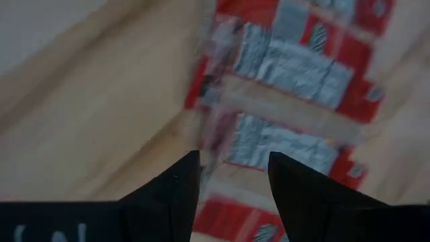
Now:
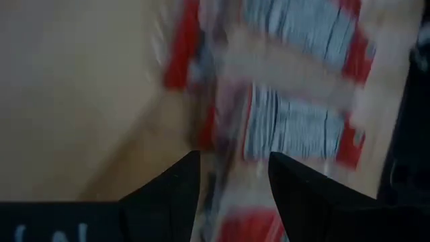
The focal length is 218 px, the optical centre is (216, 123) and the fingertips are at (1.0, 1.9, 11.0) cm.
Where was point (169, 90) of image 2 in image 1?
[187, 110]
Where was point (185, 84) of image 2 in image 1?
[193, 108]
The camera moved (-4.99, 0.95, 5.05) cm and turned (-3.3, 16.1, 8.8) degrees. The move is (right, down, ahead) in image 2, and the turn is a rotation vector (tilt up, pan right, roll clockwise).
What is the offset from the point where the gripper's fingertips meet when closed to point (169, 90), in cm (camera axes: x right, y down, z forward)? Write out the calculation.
Match in image 1: (187, 110)
Lens distortion: small
Corrected for the turn = (187, 110) rotated by (3.3, -16.1, -8.8) degrees = (117, 106)
Disparity in x = 117 - 169 = -52 px
Pixels from centre = 117 - 216 = -99 px
Depth = (focal length * move right - pixels from centre * move ahead) / disparity = (218 * (-4.99) - (-99) * 5.05) / (-52) = (-1087.82 - (-499.95)) / (-52) = -587.87 / (-52) = 11.3 cm
Right of the camera = (x - centre x) * depth / focal length = (169 - 216) * 11.3 / 218 = -2.4 cm
Down from the camera = (y - centre y) * depth / focal length = (90 - 123) * 11.3 / 218 = -1.7 cm
From the fingertips = (right, down, depth) - fingertips = (-2.4, -1.7, 11.3) - (1.0, 1.9, 11.0) = (-3.4, -3.6, 0.3) cm
Between the fingers? no
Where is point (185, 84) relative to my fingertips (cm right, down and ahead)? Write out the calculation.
Match in image 1: (193, 108)
Lens distortion: small
Corrected for the turn = (193, 108) rotated by (3.3, -16.1, -8.8) degrees = (124, 103)
Disparity in x = 124 - 185 = -61 px
Pixels from centre = 124 - 216 = -92 px
Depth = (focal length * move right - pixels from centre * move ahead) / disparity = (218 * (-4.99) - (-92) * 5.05) / (-61) = (-1087.82 - (-464.6)) / (-61) = -623.22 / (-61) = 10.2 cm
Right of the camera = (x - centre x) * depth / focal length = (185 - 216) * 10.2 / 218 = -1.5 cm
Down from the camera = (y - centre y) * depth / focal length = (84 - 123) * 10.2 / 218 = -1.8 cm
From the fingertips = (right, down, depth) - fingertips = (-1.5, -1.8, 10.2) - (1.0, 1.9, 11.0) = (-2.5, -3.7, -0.8) cm
Between the fingers? no
